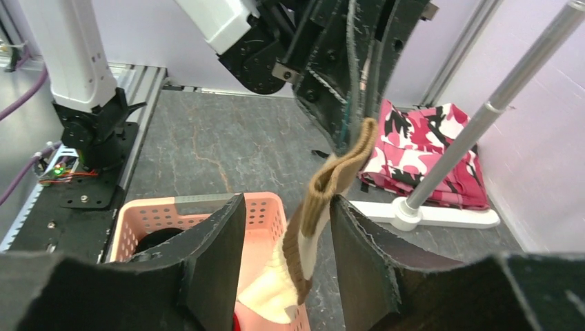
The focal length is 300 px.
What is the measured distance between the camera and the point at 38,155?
19.21 inches

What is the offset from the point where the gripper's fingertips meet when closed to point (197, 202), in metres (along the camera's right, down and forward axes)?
(-0.124, 0.032, 0.252)

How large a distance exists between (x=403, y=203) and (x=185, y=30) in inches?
23.14

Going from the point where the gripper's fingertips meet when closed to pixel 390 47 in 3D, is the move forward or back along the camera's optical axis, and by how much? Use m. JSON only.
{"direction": "forward", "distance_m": 0.028}

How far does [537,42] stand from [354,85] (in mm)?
267

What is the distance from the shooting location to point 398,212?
52.0 cm

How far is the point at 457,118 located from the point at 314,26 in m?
0.63

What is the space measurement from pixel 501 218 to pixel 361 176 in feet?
0.97

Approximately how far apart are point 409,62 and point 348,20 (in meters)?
0.69

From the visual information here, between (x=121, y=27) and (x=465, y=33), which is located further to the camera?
(x=465, y=33)

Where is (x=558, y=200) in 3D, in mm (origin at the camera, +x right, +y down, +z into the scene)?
(472, 60, 521)

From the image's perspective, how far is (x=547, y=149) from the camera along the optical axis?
544 millimetres

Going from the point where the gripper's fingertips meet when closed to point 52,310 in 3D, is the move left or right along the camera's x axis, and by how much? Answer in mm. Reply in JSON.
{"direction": "left", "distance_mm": 25}

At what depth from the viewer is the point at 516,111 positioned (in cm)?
60.7

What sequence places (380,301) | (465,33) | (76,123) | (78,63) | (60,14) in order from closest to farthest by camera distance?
(380,301) → (60,14) → (78,63) → (76,123) → (465,33)

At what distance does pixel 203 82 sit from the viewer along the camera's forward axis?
766 mm

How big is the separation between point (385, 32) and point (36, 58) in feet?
2.68

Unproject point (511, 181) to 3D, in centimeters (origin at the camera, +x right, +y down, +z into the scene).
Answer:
(45.5, 3.1, 61.0)

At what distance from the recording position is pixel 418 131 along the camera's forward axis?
67.9 centimetres

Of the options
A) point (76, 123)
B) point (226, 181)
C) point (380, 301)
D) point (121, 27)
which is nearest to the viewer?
point (380, 301)

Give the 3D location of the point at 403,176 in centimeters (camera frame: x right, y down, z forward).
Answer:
(21.5, 1.8, 56.7)

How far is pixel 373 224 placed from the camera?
0.10m

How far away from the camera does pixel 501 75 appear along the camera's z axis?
644mm

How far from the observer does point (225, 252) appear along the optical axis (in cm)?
10.0

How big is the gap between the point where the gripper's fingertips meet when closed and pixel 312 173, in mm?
435

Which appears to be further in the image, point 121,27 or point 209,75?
point 209,75

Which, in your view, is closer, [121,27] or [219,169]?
[219,169]
